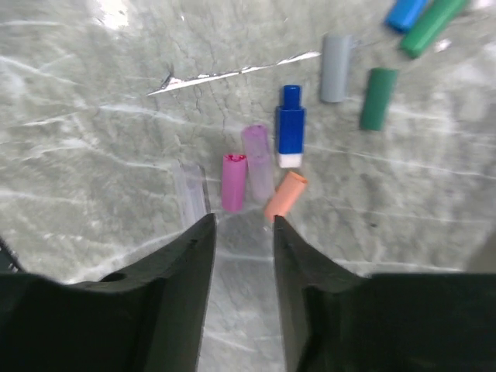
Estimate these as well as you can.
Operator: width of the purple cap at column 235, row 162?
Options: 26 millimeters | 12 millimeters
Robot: 12 millimeters
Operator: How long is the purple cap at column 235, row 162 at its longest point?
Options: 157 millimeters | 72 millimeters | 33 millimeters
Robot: 33 millimeters
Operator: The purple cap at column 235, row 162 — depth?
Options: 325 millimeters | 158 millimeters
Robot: 158 millimeters
